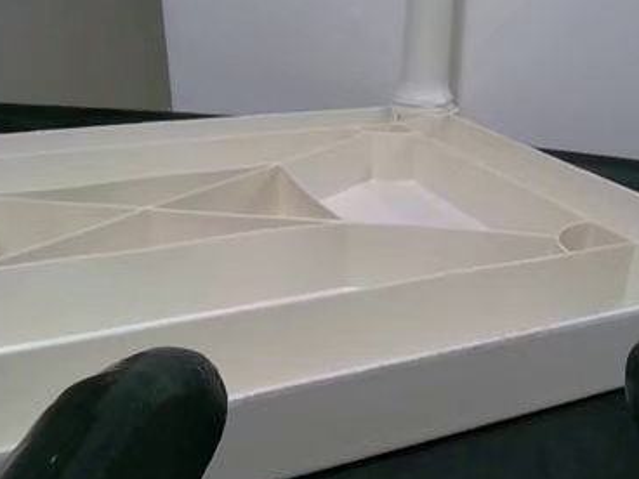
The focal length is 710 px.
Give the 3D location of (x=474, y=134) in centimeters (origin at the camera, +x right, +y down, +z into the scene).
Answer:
(9.8, -6.6, 44.3)

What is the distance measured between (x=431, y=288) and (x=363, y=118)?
280 mm

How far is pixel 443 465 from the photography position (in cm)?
20.3

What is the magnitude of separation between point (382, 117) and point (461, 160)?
93 mm

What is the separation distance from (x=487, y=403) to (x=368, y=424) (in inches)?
1.55

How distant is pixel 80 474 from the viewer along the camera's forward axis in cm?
6.4

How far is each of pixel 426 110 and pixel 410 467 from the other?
35.4 cm

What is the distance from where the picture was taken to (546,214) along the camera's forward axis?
13.54 inches

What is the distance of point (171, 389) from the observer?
8.3 cm

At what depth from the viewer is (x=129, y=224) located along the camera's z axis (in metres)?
0.283

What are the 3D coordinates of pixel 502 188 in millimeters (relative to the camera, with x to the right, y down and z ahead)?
(100, -28, 381)

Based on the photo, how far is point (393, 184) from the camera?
474mm

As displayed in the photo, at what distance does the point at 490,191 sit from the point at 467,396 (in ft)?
0.678

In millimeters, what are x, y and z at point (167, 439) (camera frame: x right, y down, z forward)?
(-17, 23, 79)

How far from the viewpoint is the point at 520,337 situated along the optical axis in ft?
0.652

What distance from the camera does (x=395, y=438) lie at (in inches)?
7.97

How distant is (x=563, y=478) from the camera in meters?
0.198
